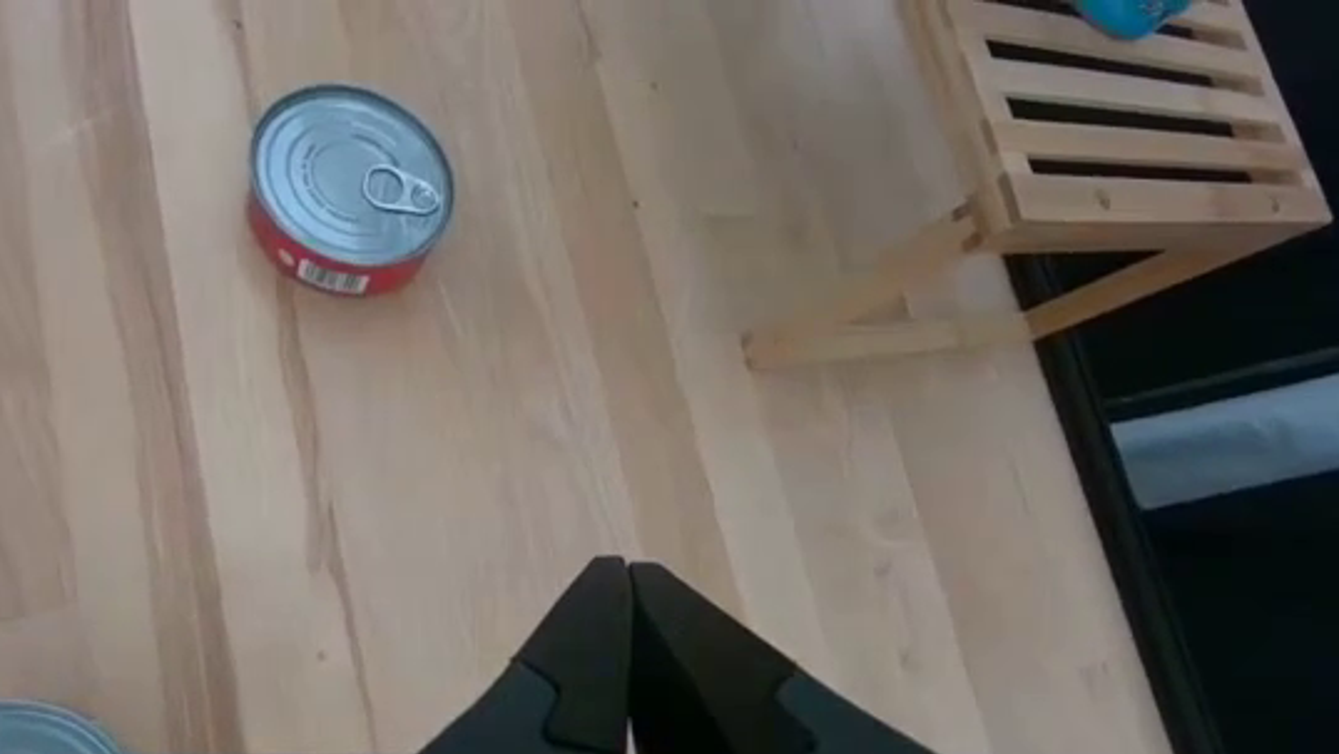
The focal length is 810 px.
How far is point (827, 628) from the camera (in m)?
0.423
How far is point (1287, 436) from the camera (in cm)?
107.8
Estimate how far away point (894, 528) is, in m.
0.460
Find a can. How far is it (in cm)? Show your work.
Position in the image: (352, 182)
Edge pixels: (350, 88), (350, 294)
Apparent size = 294 - 88 = 206 px
Actual size ≈ 9.1 cm
Distance from the camera = focal length · actual size / apparent size = 810 · 9.1 / 206 = 35.8 cm
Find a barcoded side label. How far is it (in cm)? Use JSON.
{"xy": [324, 277], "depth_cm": 34.0}
